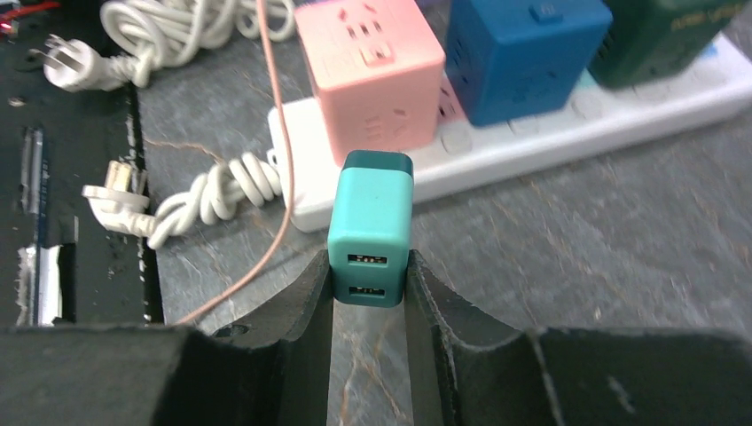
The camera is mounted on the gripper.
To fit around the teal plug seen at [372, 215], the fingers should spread 2.5 cm.
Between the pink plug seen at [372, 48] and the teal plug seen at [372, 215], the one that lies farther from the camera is the pink plug.
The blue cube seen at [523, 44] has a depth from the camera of 17.5 cm.
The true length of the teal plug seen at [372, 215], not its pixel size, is 5.5 cm.
